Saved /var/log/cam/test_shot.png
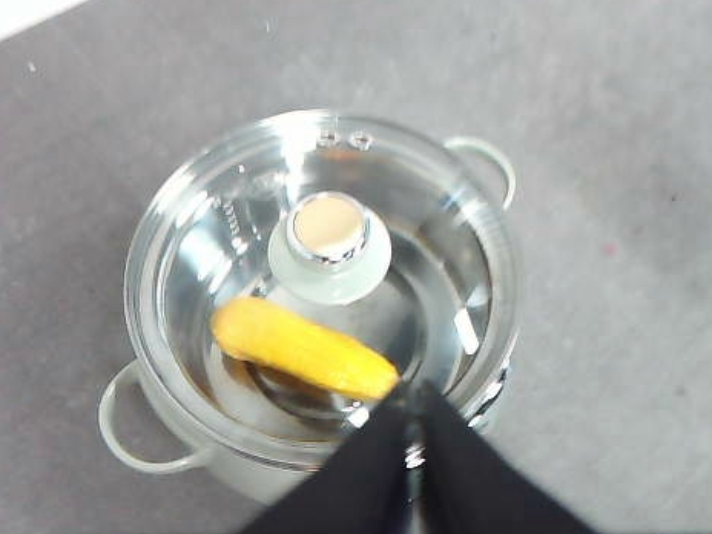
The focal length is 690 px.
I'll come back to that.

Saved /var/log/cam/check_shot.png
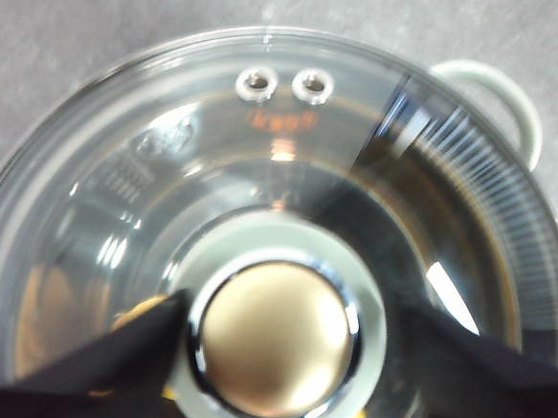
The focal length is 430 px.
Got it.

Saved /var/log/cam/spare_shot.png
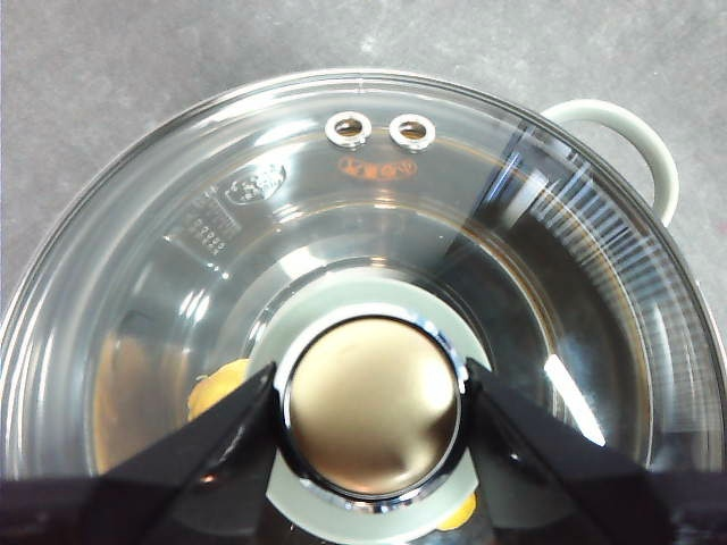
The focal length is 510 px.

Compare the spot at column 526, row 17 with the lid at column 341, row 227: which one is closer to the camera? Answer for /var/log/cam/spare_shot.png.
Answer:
lid at column 341, row 227
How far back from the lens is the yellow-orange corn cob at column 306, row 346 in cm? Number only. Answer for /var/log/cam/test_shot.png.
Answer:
46.7
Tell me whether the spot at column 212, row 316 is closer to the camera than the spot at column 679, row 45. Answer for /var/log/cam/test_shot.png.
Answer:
yep
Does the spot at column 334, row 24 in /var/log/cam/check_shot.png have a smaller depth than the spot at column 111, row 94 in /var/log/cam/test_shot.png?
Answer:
yep
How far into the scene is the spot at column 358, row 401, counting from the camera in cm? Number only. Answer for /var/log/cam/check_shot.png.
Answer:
11.9
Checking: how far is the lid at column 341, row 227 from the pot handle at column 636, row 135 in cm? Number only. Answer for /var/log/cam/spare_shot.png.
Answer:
13.5
